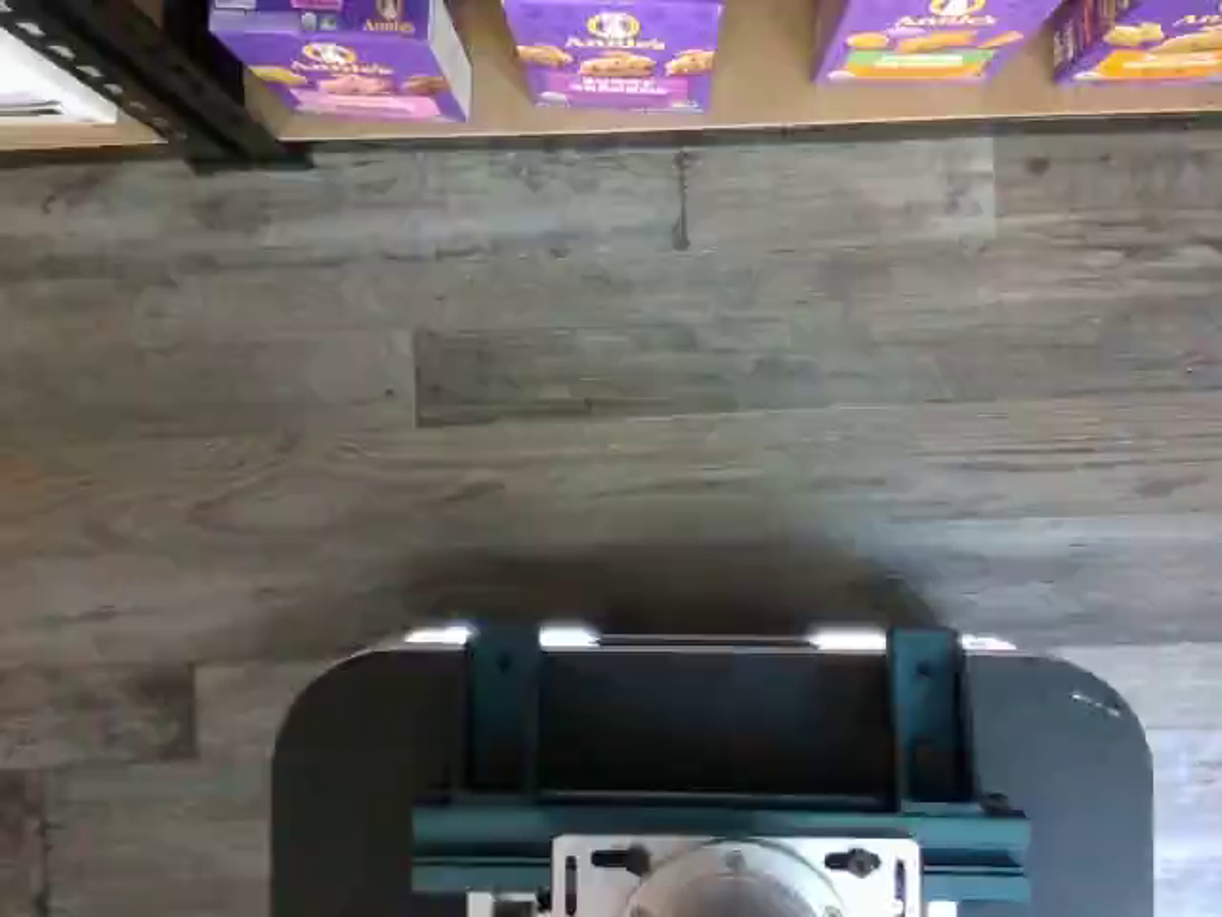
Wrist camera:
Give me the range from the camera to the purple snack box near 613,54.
roughly 84.9 cm
